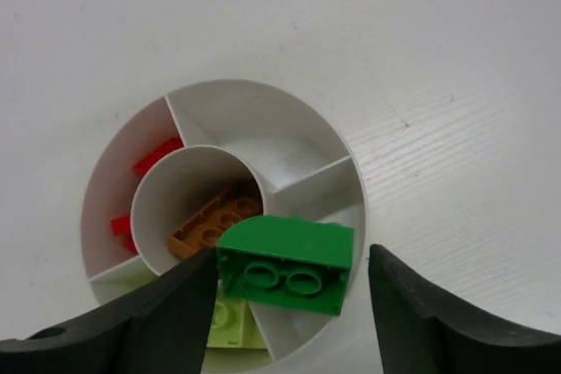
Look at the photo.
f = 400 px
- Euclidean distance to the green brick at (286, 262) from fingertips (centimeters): 0.4
